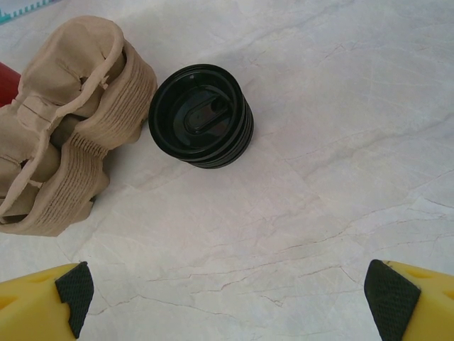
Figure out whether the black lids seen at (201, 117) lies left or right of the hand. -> left
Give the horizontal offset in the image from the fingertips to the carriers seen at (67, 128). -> 14.8 cm left
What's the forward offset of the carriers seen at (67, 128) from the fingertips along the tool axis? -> 18.1 cm
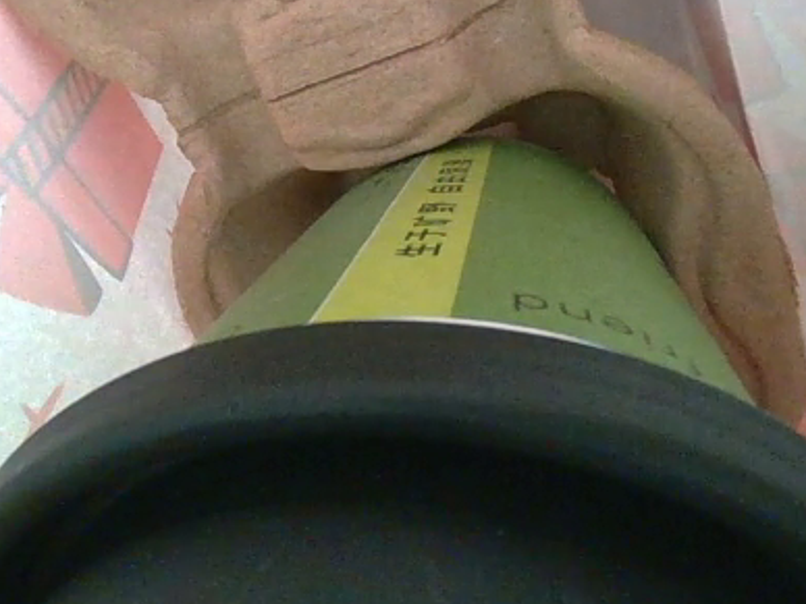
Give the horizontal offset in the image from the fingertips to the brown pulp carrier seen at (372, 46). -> 0.7 cm left
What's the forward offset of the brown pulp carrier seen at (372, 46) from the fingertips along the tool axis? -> 7.3 cm
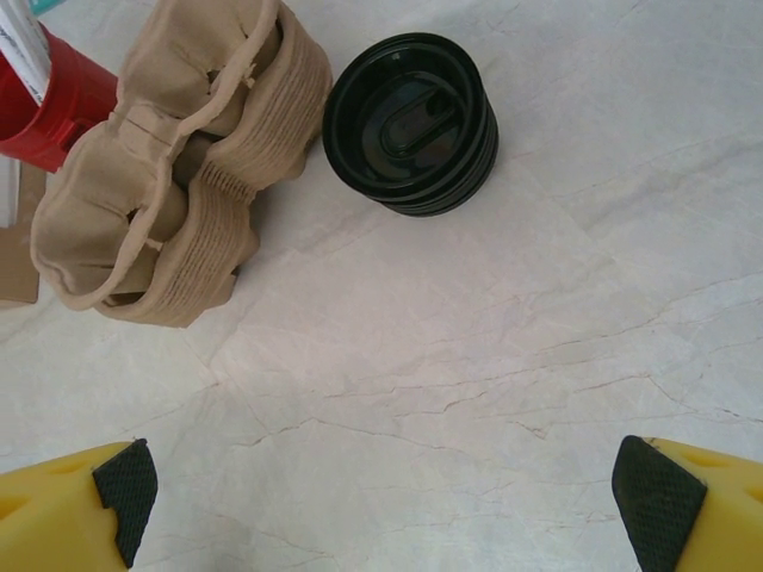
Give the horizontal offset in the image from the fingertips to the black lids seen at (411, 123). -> 1.7 cm right
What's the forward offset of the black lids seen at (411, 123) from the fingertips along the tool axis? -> 20.5 cm
